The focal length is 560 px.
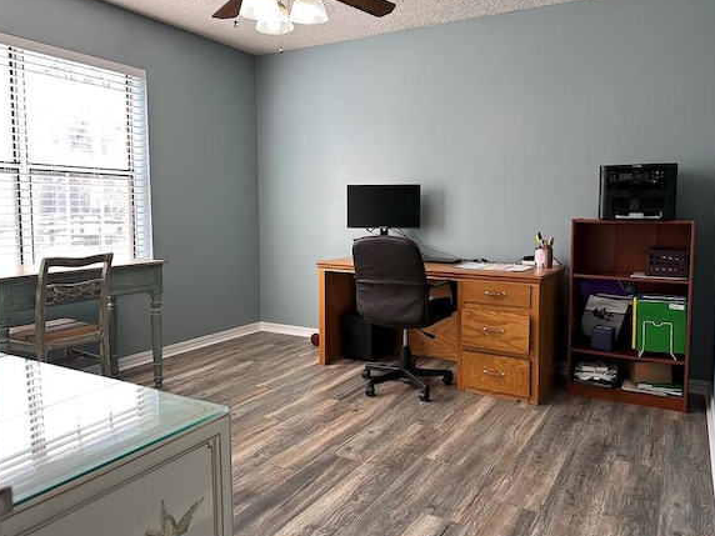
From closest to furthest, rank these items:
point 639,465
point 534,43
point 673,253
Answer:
point 639,465 → point 673,253 → point 534,43

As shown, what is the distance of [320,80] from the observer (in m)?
4.62

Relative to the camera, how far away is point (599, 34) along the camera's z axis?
11.6 feet

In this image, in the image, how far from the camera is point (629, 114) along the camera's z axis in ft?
11.4

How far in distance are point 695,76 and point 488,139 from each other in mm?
1283

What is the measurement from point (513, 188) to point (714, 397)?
5.70 feet

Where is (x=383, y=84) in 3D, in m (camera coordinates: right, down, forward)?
(0.20, -1.43, 4.32)

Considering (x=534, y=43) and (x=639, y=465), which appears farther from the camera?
(x=534, y=43)

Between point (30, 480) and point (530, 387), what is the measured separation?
288cm

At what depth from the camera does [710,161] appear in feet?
10.7

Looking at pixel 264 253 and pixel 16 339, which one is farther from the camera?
pixel 264 253

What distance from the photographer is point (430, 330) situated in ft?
14.0

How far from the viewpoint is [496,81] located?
387 centimetres

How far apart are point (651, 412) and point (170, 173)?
357 cm

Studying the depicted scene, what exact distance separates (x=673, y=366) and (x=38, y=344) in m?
3.46

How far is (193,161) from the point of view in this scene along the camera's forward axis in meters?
4.39

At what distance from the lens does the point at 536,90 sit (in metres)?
3.74

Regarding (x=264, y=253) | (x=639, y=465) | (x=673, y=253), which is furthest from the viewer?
(x=264, y=253)

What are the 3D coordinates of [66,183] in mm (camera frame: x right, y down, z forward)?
(-1846, -542, 3582)

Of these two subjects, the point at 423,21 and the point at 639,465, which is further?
the point at 423,21

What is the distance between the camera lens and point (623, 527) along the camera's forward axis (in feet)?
6.63

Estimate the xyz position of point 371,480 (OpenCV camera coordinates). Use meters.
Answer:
(0.06, 0.89, 2.39)

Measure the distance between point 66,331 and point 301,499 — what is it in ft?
5.48
